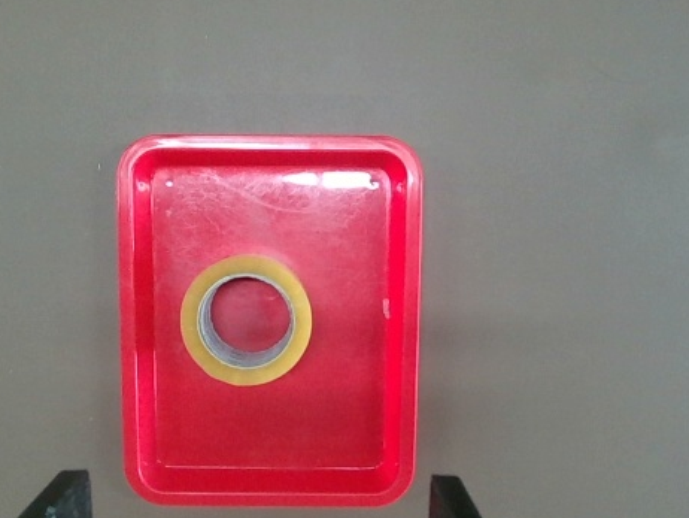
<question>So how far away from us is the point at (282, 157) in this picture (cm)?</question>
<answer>51.9 centimetres</answer>
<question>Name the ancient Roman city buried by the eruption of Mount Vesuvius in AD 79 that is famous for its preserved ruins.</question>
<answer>Pompeii</answer>
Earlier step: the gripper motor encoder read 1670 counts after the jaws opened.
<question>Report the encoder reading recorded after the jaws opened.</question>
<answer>1670 counts</answer>
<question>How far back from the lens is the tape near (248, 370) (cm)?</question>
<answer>48.7 centimetres</answer>
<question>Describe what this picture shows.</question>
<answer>A roll of yellowish tape lies in a shallow red tray on a plain grey surface, with two dark gripper tips at the bottom edge.</answer>
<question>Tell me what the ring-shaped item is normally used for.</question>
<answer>It is normally used for sticking things together or sealing packages.</answer>
